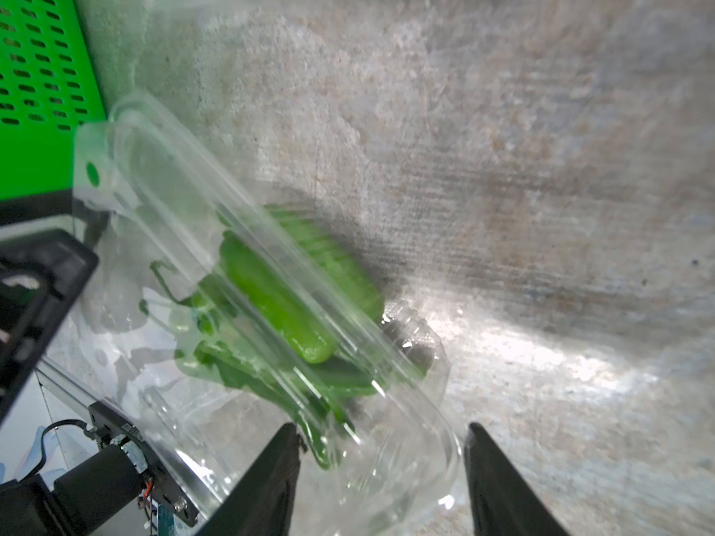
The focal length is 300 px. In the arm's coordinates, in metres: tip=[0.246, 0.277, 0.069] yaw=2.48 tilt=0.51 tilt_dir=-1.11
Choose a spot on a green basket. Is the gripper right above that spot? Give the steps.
Green basket: at (35, 84)
Where the gripper would land: (444, 350)
Error right in the image ≈ -0.242 m
Error up in the image ≈ 0.126 m
Image right, in the arm's axes = (cos(yaw), sin(yaw)) = (cos(2.48), sin(2.48)) = (-0.789, 0.614)
Image up, in the arm's axes = (-sin(yaw), cos(yaw)) = (-0.614, -0.789)
Move = error right × image right + error up × image up = -0.242 × (-0.789, 0.614) + 0.126 × (-0.614, -0.789) = (0.114, -0.248) m
New position = tip + move = (0.246, 0.277) + (0.114, -0.248) = (0.360, 0.029) m
Distance to move = √(0.114² + (-0.248)²) = 0.273 m
Lined up (within 0.02 m)? 0.273 ≥ 0.02, so no
